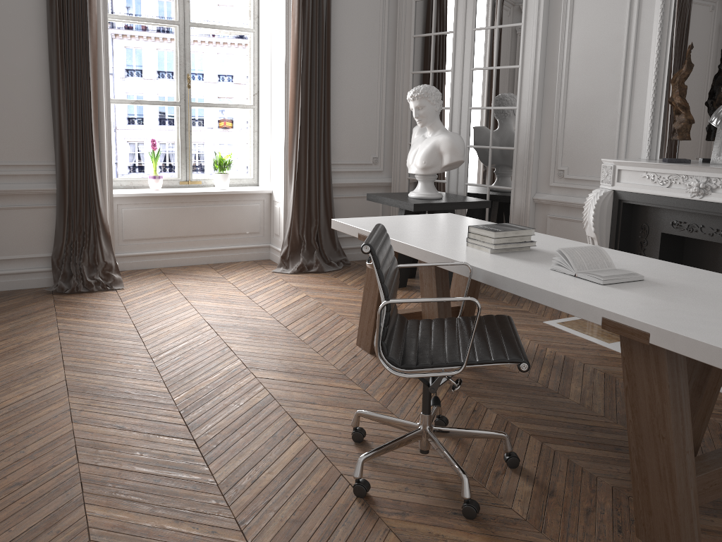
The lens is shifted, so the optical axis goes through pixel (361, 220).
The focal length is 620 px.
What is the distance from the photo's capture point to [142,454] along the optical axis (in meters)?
2.48

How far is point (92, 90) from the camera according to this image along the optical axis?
189 inches

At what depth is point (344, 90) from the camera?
5.92 meters

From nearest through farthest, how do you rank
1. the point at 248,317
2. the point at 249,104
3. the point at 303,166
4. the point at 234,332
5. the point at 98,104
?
1. the point at 234,332
2. the point at 248,317
3. the point at 98,104
4. the point at 303,166
5. the point at 249,104

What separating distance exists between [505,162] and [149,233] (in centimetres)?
320

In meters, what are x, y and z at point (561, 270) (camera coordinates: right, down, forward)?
(0.82, 0.20, 2.54)

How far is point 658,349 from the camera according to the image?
195 cm

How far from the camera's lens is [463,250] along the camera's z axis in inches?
116

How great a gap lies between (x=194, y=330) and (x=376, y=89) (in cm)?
313

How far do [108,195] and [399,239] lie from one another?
2917 millimetres

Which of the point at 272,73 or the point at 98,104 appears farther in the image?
the point at 272,73

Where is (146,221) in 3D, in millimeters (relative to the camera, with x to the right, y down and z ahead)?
(-1920, 8, 5574)

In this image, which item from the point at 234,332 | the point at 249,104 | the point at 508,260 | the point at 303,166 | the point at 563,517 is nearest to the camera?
the point at 563,517

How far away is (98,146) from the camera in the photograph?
485cm

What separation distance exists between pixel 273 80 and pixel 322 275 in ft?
6.24

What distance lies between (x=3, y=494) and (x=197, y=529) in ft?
2.45

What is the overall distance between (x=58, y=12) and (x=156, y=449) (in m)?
3.58

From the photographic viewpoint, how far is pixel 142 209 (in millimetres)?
5544

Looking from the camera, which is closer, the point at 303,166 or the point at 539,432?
the point at 539,432

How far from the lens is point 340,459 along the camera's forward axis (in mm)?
2491

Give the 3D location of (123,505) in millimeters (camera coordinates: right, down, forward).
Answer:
(-821, 984, 2151)

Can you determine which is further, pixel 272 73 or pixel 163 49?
pixel 163 49

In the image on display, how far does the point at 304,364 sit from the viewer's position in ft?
11.4
